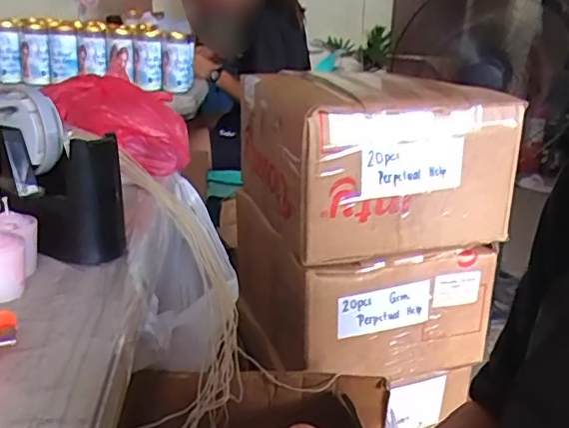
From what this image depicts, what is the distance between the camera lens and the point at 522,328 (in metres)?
0.300

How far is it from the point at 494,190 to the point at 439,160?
0.358 feet

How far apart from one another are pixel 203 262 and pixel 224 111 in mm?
1294

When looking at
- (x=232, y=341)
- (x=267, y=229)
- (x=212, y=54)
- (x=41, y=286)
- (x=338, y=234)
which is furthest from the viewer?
(x=212, y=54)

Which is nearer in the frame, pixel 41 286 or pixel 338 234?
pixel 41 286

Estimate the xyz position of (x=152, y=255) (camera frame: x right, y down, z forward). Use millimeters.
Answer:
(-125, 39, 542)

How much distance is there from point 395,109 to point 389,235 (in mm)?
174

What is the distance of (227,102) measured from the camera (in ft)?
6.217

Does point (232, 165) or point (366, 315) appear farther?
point (232, 165)

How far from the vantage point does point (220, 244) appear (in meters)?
0.741

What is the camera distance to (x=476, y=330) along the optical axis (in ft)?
3.030

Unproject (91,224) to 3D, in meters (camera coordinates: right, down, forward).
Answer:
(-0.160, 0.009, 0.476)

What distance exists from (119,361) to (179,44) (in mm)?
1177

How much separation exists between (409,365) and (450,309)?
0.355 ft

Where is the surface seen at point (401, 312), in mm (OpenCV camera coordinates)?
(174, 145, 848)

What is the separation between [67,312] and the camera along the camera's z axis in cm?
40.9

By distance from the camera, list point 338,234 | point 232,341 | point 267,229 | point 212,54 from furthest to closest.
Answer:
point 212,54
point 267,229
point 338,234
point 232,341

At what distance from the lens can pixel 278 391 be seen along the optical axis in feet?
2.439

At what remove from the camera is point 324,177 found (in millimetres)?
737

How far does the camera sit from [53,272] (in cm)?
47.1

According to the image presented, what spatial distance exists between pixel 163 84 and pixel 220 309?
3.094ft

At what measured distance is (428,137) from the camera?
0.758 metres
